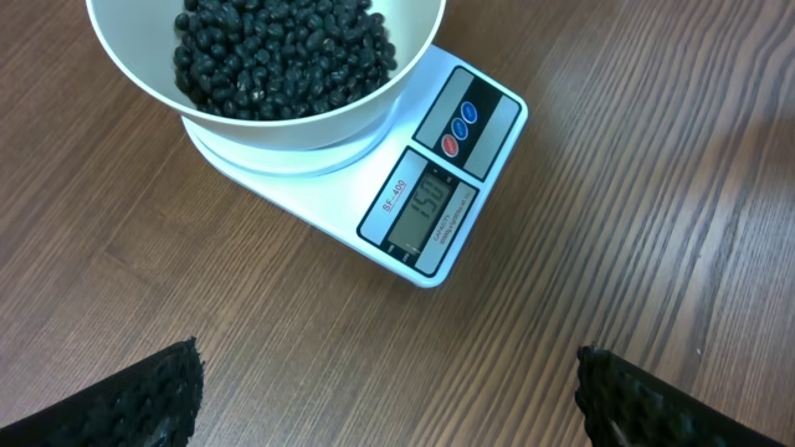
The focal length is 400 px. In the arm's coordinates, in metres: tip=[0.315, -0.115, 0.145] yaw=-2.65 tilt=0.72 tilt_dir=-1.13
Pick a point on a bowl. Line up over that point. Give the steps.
Bowl: pixel (133, 22)
Going straight down, the gripper lands at: (384, 345)
Error right in the image ≈ -0.128 m
Error up in the image ≈ 0.155 m
Image right, in the arm's axes = (cos(yaw), sin(yaw)) = (cos(-2.65), sin(-2.65)) = (-0.882, -0.472)
Image up, in the arm's axes = (-sin(yaw), cos(yaw)) = (0.472, -0.882)
Move = error right × image right + error up × image up = -0.128 × (-0.882, -0.472) + 0.155 × (0.472, -0.882) = (0.186, -0.076) m
Target = tip + move = (0.315, -0.115) + (0.186, -0.076) = (0.501, -0.191) m
Length of the move = √(0.186² + (-0.076)²) = 0.201 m
Lined up before the move (within 0.02 m)? 0.201 ≥ 0.02, so no
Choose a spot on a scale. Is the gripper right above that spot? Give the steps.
Scale: pixel (390, 188)
Going straight down, the gripper lands at: (384, 345)
Error right in the image ≈ 0.002 m
Error up in the image ≈ 0.097 m
Image right, in the arm's axes = (cos(yaw), sin(yaw)) = (cos(-2.65), sin(-2.65)) = (-0.882, -0.472)
Image up, in the arm's axes = (-sin(yaw), cos(yaw)) = (0.472, -0.882)
Move = error right × image right + error up × image up = 0.002 × (-0.882, -0.472) + 0.097 × (0.472, -0.882) = (0.044, -0.086) m
Target = tip + move = (0.315, -0.115) + (0.044, -0.086) = (0.359, -0.201) m
Length of the move = √(0.044² + (-0.086)²) = 0.097 m
Lined up (within 0.02 m)? 0.097 ≥ 0.02, so no
